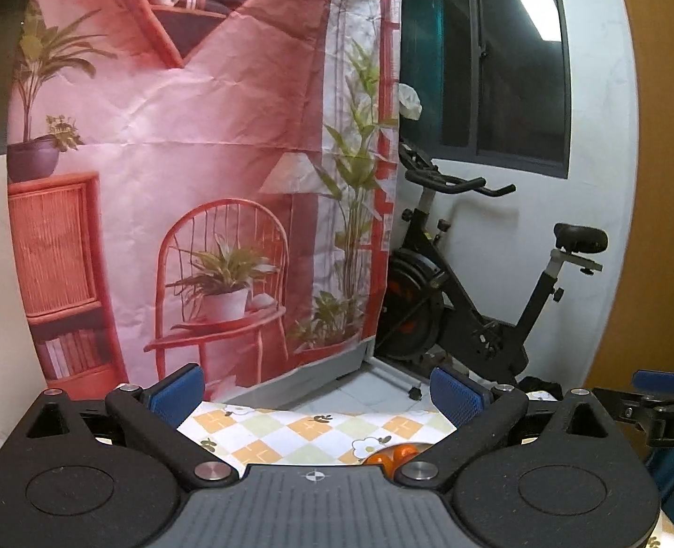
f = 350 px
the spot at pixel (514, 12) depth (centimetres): 123
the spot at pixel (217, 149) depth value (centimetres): 80
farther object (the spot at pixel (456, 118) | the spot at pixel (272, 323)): spot at pixel (456, 118)
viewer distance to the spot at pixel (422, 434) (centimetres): 55
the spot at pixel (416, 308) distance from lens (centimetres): 145
